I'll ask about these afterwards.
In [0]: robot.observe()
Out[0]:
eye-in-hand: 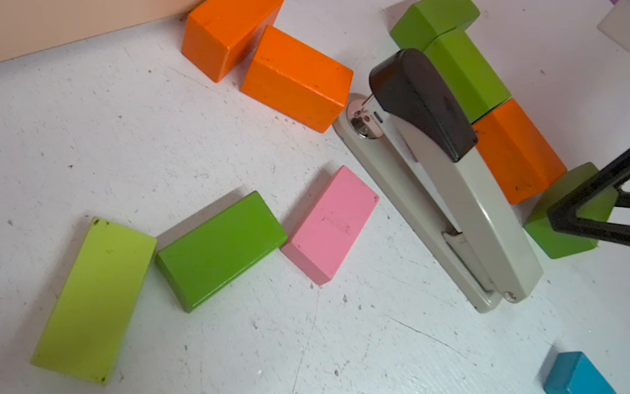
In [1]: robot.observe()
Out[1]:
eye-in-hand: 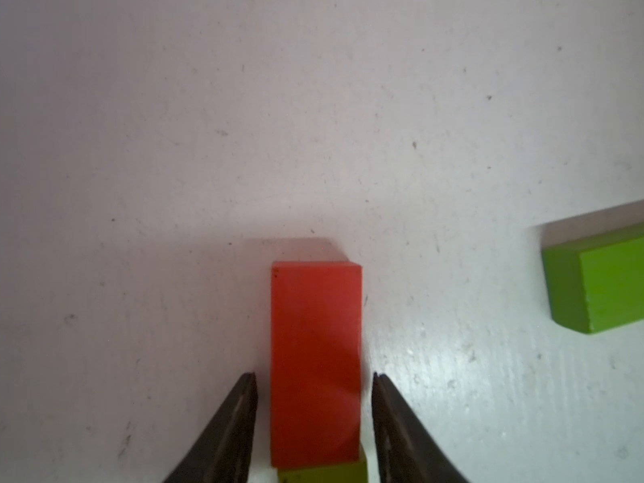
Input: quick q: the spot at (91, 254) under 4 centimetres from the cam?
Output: No
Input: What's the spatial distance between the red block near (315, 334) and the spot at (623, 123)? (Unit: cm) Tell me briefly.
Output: Estimated: 14.4 centimetres.
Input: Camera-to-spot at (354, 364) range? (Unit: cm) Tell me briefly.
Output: It's roughly 8.7 centimetres from the lens.
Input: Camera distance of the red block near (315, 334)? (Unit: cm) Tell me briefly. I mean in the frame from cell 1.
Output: It's about 8.5 centimetres away.
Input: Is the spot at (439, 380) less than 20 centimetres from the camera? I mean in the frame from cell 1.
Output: Yes
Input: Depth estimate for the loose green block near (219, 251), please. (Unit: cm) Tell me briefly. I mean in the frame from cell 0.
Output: 18.3 centimetres from the camera.
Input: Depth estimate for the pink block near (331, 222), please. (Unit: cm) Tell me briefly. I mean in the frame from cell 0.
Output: Roughly 21.7 centimetres.
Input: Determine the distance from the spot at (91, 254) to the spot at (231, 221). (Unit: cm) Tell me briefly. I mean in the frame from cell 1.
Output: Roughly 4.8 centimetres in a straight line.
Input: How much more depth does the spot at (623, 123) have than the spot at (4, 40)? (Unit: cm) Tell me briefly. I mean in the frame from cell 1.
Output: By about 3.0 centimetres.
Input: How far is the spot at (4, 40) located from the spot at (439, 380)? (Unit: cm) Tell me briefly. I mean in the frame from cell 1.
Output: Just about 18.7 centimetres.
